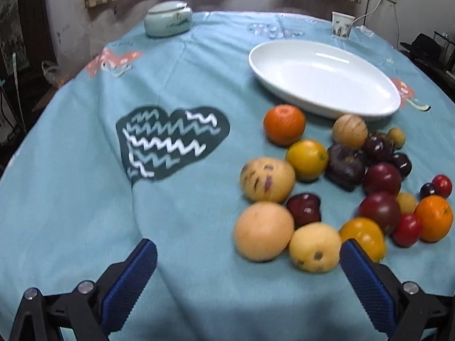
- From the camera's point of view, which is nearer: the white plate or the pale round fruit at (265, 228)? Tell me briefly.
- The pale round fruit is closer.
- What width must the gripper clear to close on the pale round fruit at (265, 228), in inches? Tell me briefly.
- Roughly 1.6 inches.
